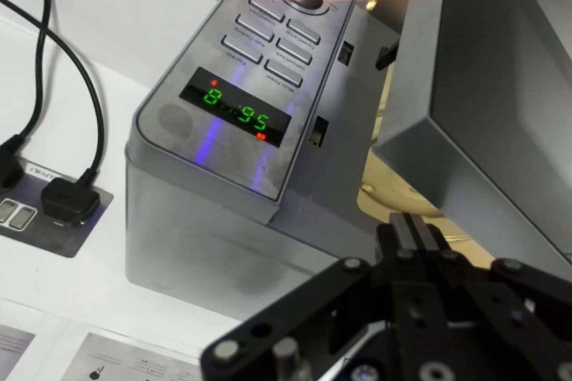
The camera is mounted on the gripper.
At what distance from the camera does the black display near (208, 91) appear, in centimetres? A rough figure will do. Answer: 19 centimetres.
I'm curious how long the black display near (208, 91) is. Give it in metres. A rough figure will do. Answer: 0.05 metres.
